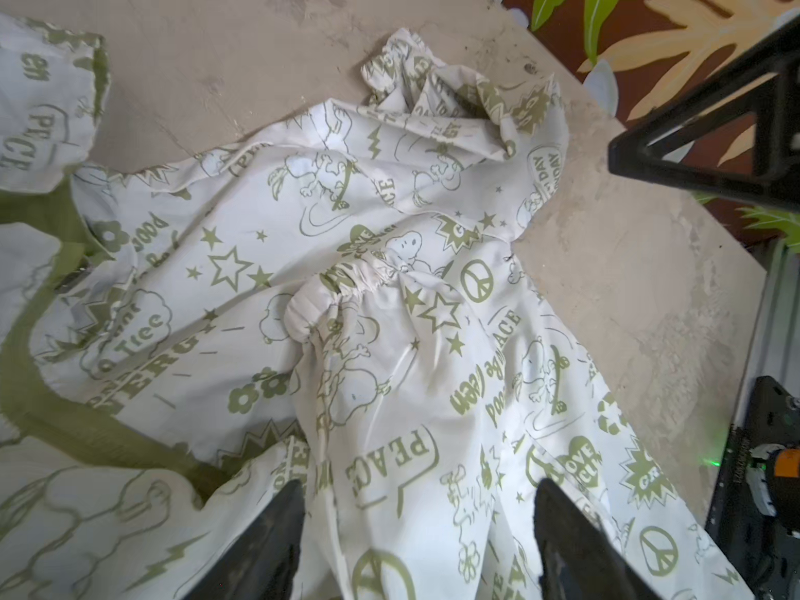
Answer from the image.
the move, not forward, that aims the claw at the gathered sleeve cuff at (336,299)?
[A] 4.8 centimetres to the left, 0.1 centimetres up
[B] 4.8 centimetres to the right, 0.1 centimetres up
[A] 4.8 centimetres to the left, 0.1 centimetres up
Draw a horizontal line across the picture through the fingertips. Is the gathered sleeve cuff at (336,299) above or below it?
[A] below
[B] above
[B] above
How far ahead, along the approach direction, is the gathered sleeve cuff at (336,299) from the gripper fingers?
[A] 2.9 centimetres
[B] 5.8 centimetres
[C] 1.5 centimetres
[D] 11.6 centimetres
[D] 11.6 centimetres
